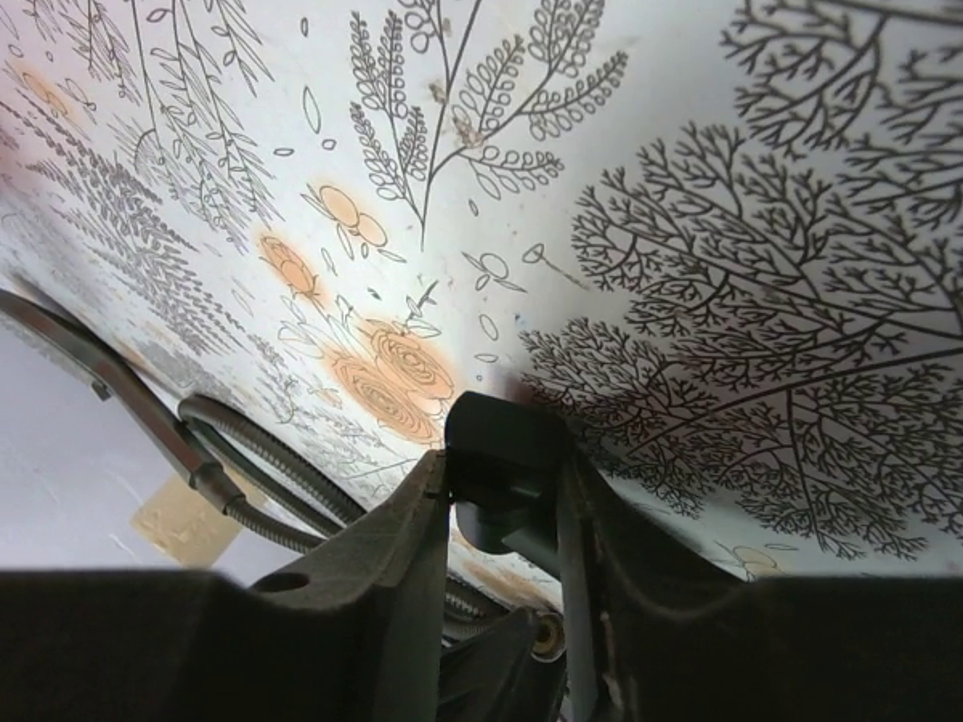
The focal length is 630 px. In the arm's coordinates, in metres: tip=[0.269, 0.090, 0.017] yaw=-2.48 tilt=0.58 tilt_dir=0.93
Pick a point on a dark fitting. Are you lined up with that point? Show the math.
Dark fitting: pixel (504, 435)
Spot straight below the gripper: (508, 458)
Offset right in the picture: about 0.000 m
Offset up in the picture: about 0.016 m
Picture right, in the arm's axes = (cos(yaw), sin(yaw)) = (cos(-2.48), sin(-2.48)) = (-0.789, -0.614)
Picture up, in the arm's axes = (-sin(yaw), cos(yaw)) = (0.614, -0.789)
Move = offset right * picture right + offset up * picture up = 0.000 * (-0.789, -0.614) + 0.016 * (0.614, -0.789) = (0.010, -0.013) m
Target = tip + move = (0.269, 0.090) + (0.010, -0.013) = (0.279, 0.077) m
Length of the move = sqrt(0.010^2 + (-0.013)^2) = 0.016 m
Lined up (within 0.02 m)? 0.016 < 0.02, so yes
